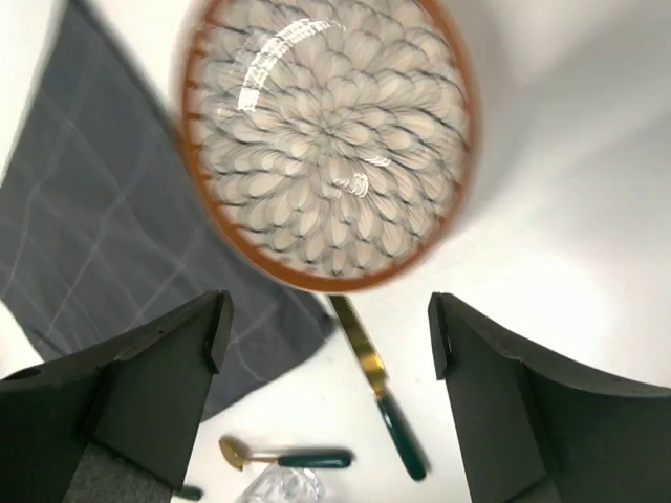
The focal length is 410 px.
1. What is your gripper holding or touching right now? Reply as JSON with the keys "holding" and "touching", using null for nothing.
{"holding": null, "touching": null}
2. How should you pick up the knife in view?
Grip it by its green handle, keeping clear of the gold blade, which is partly under the plate.
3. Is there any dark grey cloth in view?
Yes, there is.
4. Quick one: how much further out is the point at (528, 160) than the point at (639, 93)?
0.032 metres.
